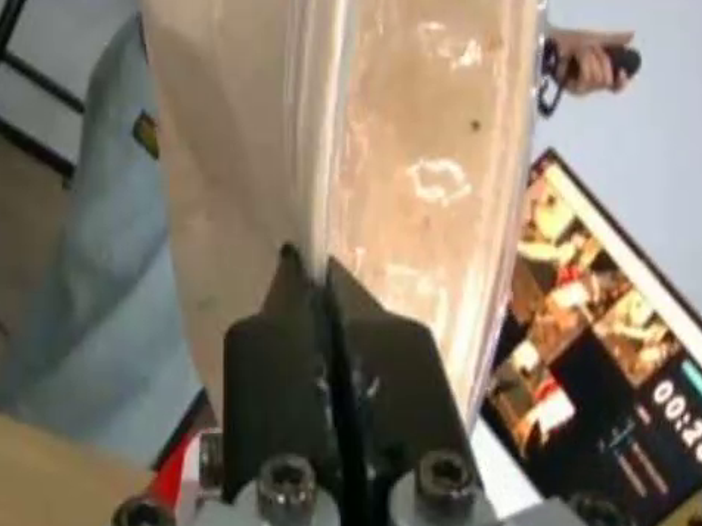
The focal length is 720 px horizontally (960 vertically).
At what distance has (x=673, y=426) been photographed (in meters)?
1.251

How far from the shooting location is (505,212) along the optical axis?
20.6 centimetres

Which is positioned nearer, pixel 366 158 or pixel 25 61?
pixel 366 158

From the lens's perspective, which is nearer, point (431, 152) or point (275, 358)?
point (275, 358)

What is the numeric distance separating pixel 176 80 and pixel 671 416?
123.6cm

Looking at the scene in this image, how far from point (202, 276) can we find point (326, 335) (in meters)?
0.074

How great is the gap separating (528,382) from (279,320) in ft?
4.414

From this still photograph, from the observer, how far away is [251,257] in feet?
0.585

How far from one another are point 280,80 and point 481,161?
0.245ft

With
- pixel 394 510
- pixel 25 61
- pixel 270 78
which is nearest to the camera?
pixel 394 510

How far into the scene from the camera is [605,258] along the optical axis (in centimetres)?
145.3

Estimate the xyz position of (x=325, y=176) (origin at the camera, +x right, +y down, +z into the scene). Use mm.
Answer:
(-6, -13, 144)

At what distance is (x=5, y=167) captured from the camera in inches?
96.96

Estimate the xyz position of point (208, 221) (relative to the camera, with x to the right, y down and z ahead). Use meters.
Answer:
(-0.039, -0.009, 0.192)

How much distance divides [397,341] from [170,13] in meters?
0.096

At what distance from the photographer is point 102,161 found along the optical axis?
39.45 inches

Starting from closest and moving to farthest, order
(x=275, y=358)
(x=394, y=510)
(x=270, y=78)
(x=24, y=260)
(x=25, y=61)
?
(x=394, y=510) → (x=275, y=358) → (x=270, y=78) → (x=24, y=260) → (x=25, y=61)

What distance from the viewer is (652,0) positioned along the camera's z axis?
3.048 m

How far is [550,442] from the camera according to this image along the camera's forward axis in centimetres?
134.9

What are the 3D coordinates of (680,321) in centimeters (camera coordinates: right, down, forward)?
(56.1, 7.8, 132.9)

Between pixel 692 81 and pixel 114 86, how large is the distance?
2827mm

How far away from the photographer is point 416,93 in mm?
203
